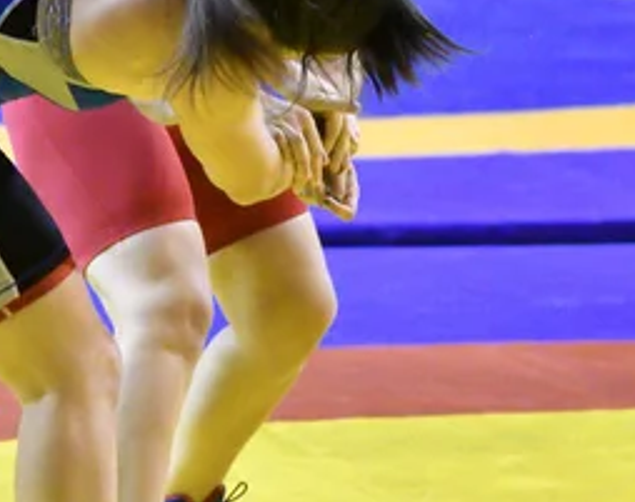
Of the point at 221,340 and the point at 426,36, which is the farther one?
the point at 221,340

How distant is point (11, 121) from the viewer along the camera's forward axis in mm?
5944

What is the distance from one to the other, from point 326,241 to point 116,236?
4191 mm

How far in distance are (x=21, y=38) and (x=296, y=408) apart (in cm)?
264

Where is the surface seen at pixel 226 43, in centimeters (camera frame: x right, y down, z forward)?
(-9, -20, 443)

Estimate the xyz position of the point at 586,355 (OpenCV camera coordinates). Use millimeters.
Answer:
(471, 184, 7938)

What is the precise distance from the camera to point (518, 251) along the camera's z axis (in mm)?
9667

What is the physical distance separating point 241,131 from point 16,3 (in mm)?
278

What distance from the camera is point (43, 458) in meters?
4.78

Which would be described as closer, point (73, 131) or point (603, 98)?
point (73, 131)

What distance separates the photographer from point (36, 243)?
4.87 m

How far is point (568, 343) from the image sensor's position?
812 cm

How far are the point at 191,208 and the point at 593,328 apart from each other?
9.41 feet

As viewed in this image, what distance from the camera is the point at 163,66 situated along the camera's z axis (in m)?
4.60

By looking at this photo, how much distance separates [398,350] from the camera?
8.03 m

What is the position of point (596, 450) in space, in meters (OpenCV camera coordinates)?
(0.42, 0.30, 6.82)

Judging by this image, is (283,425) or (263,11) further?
(283,425)

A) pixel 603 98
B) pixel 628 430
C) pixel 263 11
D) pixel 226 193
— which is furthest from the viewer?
pixel 603 98

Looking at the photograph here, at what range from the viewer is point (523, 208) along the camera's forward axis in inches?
392

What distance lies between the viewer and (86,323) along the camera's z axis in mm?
4866

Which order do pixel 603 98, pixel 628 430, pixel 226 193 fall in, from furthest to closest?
1. pixel 603 98
2. pixel 628 430
3. pixel 226 193

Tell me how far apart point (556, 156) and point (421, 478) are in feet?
14.5

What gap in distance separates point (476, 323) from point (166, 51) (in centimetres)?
399
